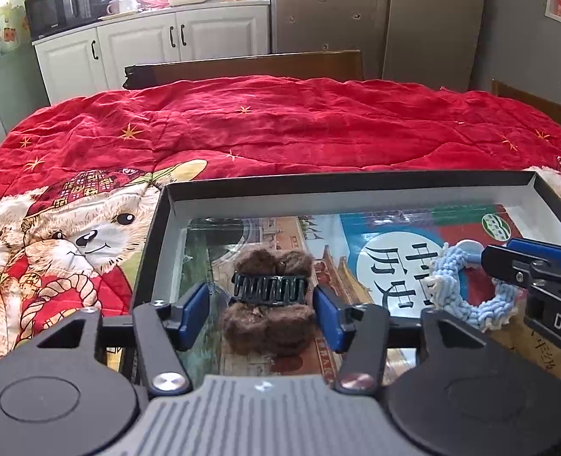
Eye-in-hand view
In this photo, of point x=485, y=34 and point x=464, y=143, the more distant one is point x=485, y=34.
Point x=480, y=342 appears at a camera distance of 3 inches.
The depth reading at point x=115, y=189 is 10 inches.
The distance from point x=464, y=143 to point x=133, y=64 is 64 inches.
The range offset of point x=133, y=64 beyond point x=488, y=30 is 15 inches.
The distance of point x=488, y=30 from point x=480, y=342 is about 62 inches.
